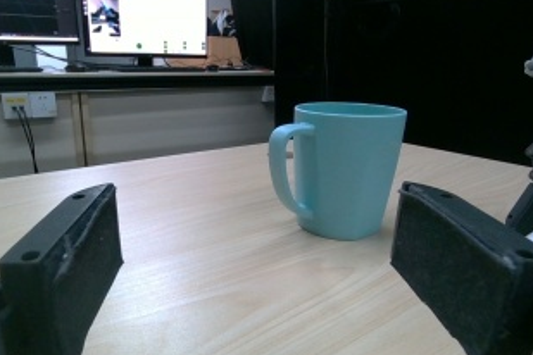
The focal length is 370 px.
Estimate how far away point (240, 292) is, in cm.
23.1
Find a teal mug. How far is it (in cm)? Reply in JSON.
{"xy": [345, 168], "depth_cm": 27.4}
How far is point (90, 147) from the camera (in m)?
1.423
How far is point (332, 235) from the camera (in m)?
0.299
